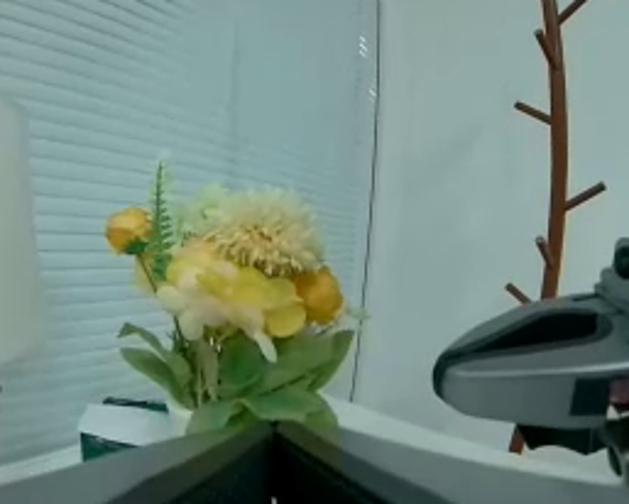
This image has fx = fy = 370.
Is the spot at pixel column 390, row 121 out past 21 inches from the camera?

yep

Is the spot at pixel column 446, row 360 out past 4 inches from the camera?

yep

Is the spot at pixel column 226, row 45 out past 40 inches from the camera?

nope

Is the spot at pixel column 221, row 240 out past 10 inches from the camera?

nope

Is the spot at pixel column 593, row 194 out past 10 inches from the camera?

yep

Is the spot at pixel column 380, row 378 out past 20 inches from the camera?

yep

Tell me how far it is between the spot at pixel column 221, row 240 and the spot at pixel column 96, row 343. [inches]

It comes to 13.9 inches.

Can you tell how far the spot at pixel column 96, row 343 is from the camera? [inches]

16.4 inches or so.

